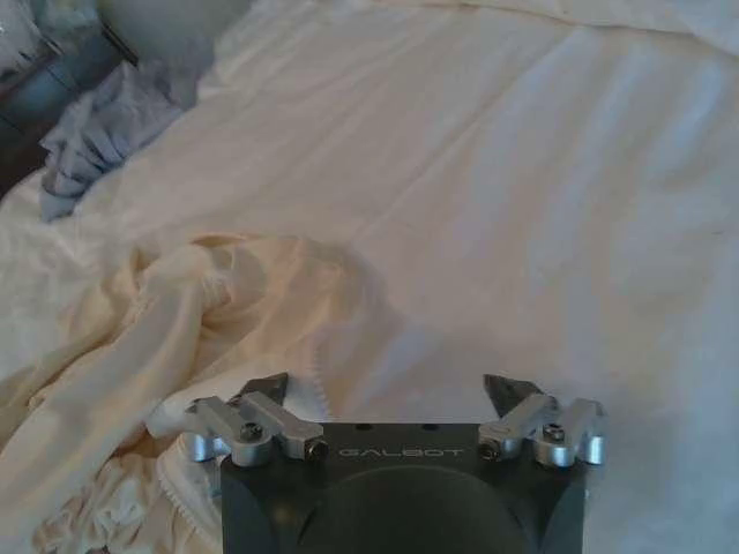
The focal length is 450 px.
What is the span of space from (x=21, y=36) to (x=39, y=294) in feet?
8.36

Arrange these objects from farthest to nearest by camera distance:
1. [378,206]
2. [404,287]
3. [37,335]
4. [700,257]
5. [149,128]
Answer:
[149,128] > [37,335] > [378,206] > [404,287] > [700,257]

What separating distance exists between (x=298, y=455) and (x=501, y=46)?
0.41 m

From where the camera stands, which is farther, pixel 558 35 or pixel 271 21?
pixel 271 21

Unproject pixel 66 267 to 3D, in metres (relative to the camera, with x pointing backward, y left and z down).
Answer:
(-0.697, 0.463, -0.019)

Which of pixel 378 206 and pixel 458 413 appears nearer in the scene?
pixel 458 413

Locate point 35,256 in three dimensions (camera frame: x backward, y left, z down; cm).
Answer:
(-83.2, 61.1, -4.2)

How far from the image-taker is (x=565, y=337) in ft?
0.75

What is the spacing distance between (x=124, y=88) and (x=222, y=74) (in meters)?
0.23

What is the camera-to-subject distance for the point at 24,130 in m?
2.53

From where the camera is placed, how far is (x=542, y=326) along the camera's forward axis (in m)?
0.24

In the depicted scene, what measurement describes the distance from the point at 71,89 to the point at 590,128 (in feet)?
9.90

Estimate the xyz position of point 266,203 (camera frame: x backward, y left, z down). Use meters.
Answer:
(-0.477, 0.103, -0.080)

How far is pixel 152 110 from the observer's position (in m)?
0.97

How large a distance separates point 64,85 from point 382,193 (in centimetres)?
290.3

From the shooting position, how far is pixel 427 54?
484mm

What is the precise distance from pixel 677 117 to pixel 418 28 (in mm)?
371

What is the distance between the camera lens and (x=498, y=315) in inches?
10.04

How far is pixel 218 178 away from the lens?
59.0cm

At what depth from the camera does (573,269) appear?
0.807ft

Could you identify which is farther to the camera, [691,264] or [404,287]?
[404,287]

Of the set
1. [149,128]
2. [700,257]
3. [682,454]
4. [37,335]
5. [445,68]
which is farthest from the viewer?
[149,128]

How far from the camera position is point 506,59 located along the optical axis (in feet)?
1.29
